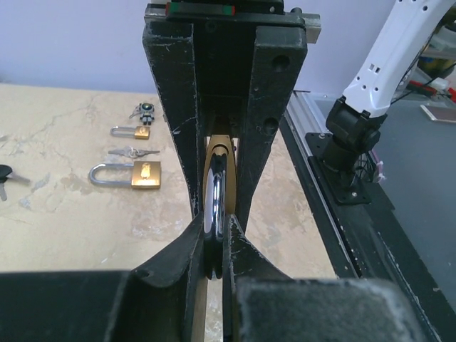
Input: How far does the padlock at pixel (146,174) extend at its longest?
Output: 11.6cm, roughly.
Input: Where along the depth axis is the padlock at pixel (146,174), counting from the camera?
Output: The camera is 46.2cm from the padlock at pixel (146,174).
